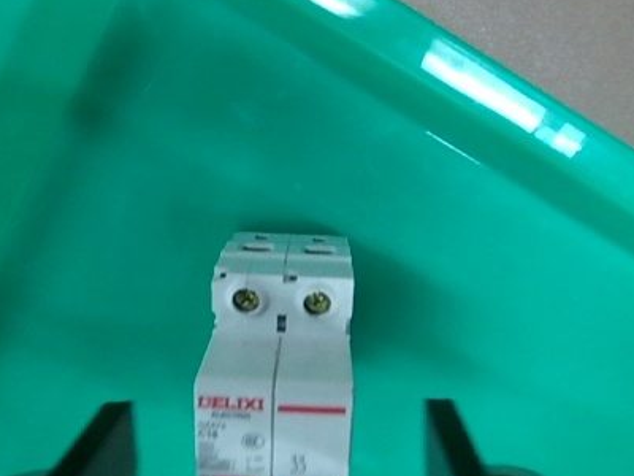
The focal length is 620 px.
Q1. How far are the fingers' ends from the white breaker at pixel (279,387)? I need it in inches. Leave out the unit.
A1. 1.4

